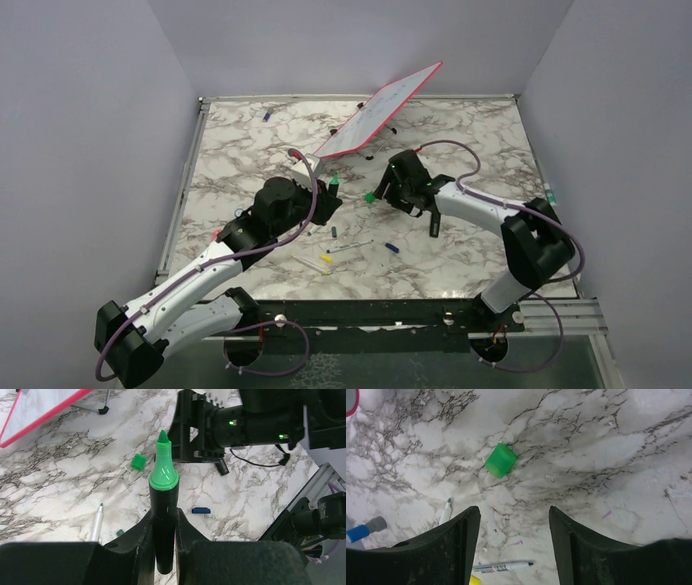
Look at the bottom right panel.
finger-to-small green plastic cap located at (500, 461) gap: 6.3 centimetres
